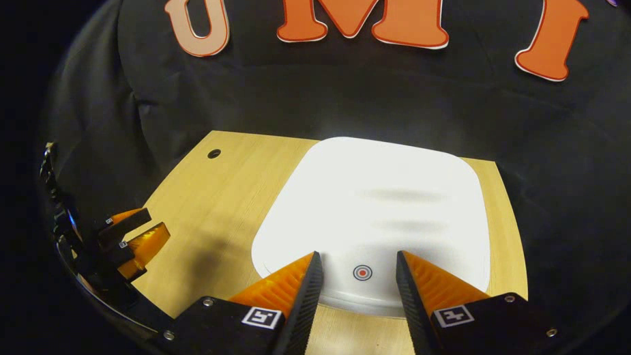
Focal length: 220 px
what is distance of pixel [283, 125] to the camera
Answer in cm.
I'd say 61.2 cm.

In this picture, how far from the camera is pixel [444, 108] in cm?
About 38.1 cm from the camera.

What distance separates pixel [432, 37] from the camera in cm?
Roughly 25.6 cm from the viewpoint.

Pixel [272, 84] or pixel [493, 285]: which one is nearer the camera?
Going with pixel [493, 285].

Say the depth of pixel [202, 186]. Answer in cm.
58.6 cm.

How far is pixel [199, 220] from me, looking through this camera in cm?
It's roughly 50.7 cm from the lens.

